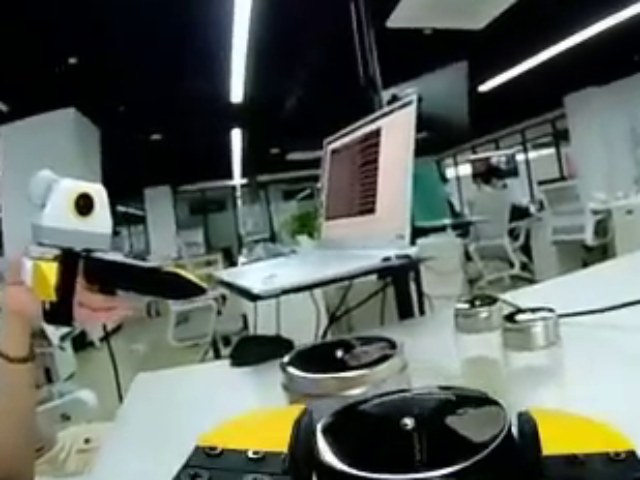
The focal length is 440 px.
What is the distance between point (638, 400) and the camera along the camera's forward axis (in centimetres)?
26.3

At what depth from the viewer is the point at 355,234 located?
0.797m

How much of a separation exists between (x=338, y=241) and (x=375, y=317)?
0.179 metres

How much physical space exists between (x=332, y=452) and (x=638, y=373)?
0.358 metres

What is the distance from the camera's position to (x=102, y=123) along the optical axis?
4829mm

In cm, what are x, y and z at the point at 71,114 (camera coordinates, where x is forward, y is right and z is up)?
(375.2, -256.0, 116.6)

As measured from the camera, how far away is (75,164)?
382.2 centimetres

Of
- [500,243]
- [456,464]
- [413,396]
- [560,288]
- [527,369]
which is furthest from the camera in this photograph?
[500,243]

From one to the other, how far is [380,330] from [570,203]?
3.345 meters

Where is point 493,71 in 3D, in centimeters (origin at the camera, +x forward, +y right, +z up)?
(443.9, 192.8, 194.5)

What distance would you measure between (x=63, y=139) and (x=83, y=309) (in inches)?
164.53

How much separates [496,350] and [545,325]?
0.077 metres

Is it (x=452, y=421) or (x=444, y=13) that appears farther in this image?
(x=444, y=13)

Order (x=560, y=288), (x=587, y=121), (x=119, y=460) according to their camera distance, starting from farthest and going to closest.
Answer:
(x=587, y=121) > (x=560, y=288) > (x=119, y=460)

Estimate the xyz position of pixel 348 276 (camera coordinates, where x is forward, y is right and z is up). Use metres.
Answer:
(0.612, 0.040, -0.051)

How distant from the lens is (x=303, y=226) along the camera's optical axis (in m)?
3.344

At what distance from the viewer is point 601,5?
9.738 ft

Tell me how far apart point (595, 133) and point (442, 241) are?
401.9 centimetres

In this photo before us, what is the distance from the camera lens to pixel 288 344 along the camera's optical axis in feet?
2.087

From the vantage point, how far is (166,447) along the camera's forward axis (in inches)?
13.97

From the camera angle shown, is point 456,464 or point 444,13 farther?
point 444,13

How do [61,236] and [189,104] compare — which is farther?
[189,104]

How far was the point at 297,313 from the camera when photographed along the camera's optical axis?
3.322 ft
